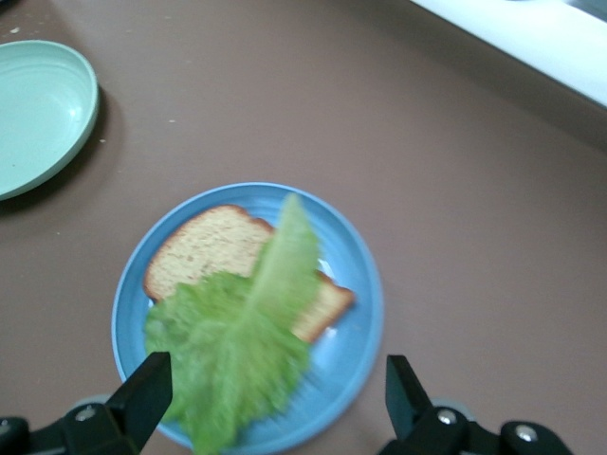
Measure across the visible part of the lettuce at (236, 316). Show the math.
Real size ≈ 10.2 cm
Endpoints: (204, 276), (295, 390)
Size in the image = √((295 − 204)² + (390 − 276)²) = 146 px
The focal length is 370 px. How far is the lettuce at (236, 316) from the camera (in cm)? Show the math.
Distance = focal length × real size / size in the image = 370 × 10.2 / 146 = 25.8 cm
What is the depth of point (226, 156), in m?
0.35
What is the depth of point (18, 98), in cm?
39.0
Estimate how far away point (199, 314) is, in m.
0.25
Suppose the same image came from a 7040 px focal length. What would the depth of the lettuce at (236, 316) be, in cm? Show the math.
Distance = focal length × real size / size in the image = 7040 × 10.2 / 146 = 491.8 cm
